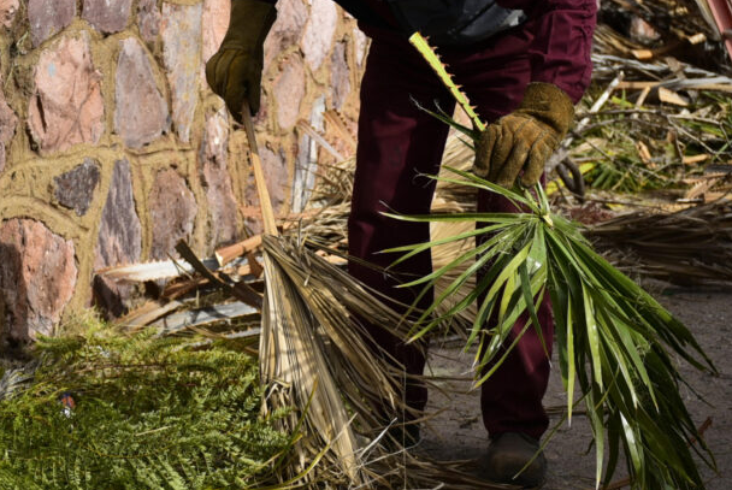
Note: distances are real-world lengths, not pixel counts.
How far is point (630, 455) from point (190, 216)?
4.35 m

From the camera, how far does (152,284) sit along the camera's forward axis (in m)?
9.52

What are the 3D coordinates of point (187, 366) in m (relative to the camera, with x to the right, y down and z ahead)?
(-0.48, 0.32, 7.32)

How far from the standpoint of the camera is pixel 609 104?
1463 centimetres

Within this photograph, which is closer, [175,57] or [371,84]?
[371,84]

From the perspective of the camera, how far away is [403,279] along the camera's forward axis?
23.2 feet

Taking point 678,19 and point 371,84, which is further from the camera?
point 678,19

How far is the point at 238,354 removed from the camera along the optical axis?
24.7ft

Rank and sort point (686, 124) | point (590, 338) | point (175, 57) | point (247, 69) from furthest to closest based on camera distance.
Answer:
point (686, 124) → point (175, 57) → point (247, 69) → point (590, 338)

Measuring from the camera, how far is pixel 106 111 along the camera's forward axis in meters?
9.14

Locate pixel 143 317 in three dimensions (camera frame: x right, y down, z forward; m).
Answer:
(-0.74, 0.24, 9.09)

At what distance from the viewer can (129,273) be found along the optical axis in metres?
9.12

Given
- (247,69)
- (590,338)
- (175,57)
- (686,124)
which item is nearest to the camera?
(590,338)

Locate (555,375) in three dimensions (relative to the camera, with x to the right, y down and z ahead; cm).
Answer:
(62, 43, 901)

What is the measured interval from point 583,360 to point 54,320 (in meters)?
3.14

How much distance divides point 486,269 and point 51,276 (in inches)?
84.0

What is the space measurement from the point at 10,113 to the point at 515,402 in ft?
7.17

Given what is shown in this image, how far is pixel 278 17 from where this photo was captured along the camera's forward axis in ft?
35.4

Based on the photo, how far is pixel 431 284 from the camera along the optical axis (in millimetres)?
6684

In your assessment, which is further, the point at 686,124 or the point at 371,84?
the point at 686,124

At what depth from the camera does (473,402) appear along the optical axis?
836 cm

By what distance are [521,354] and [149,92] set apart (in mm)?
3081

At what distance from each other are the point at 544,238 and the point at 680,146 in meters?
7.64
